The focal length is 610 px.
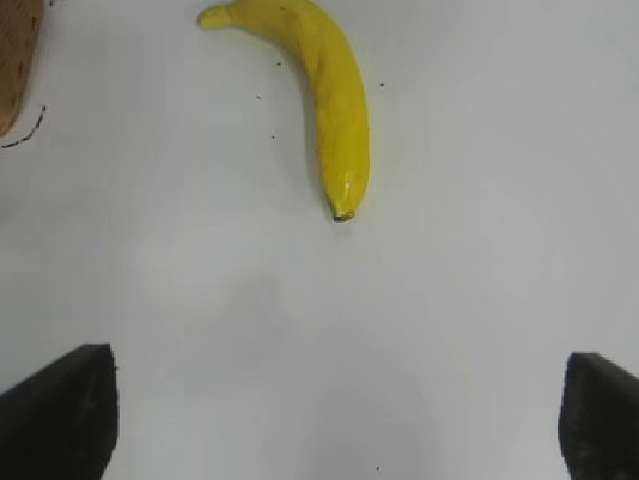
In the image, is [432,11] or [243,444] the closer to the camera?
[243,444]

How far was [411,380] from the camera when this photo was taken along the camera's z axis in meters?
0.37

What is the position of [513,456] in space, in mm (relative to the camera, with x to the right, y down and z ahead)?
(112, 125, 353)

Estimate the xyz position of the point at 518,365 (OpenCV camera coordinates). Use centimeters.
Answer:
(11.9, 7.5, 36.5)

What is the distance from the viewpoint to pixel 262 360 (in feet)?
1.23

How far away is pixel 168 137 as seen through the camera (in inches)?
16.42

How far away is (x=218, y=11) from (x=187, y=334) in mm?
223

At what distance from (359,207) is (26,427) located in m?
0.32

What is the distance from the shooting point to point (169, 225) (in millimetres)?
401

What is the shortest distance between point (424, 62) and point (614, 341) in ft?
0.71

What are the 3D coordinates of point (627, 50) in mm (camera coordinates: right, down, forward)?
(210, -129, 412)

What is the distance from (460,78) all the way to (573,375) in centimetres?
33.1

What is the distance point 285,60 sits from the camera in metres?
0.43

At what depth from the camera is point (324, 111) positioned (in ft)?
1.27

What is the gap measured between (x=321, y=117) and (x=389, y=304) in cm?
12.6

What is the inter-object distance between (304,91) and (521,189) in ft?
0.52

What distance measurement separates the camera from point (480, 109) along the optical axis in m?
0.41

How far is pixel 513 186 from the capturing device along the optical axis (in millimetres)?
393

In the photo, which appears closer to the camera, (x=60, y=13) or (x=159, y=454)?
(x=159, y=454)

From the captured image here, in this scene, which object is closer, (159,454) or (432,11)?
(159,454)

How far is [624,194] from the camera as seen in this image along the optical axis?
387 mm
